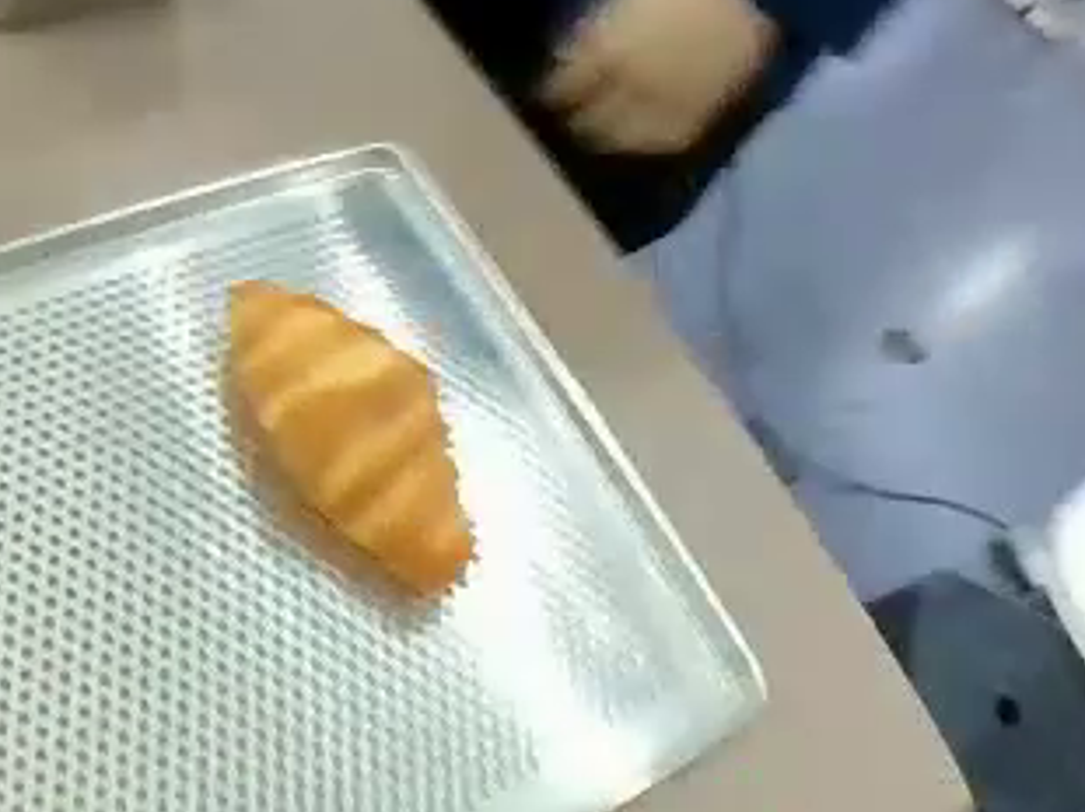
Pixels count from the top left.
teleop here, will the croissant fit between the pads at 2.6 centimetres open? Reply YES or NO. NO
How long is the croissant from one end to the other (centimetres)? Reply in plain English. The longest visible dimension of the croissant is 12.5 centimetres.
